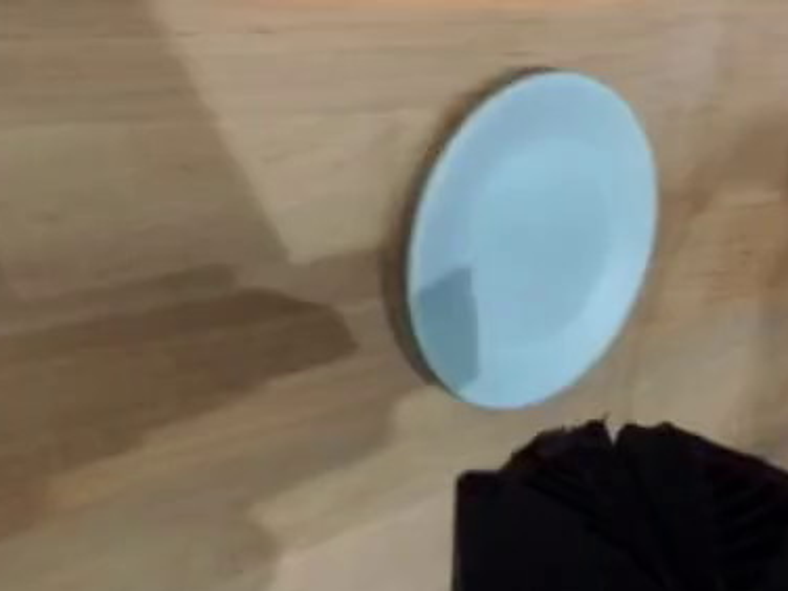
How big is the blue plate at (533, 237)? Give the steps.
True size ≈ 11.5 cm
Edges: (484, 408), (571, 71)
Size in pixels = √((571 - 484)² + (408 - 71)²) = 348 px
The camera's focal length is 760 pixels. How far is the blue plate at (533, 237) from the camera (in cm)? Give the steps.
Distance = focal length · true size / size in pixels = 760 · 11.5 / 348 = 25.1 cm
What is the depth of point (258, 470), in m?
0.23
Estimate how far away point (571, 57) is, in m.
0.25
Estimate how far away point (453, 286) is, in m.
0.25
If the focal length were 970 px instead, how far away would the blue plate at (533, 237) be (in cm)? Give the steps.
Distance = focal length · true size / size in pixels = 970 · 11.5 / 348 = 32.1 cm
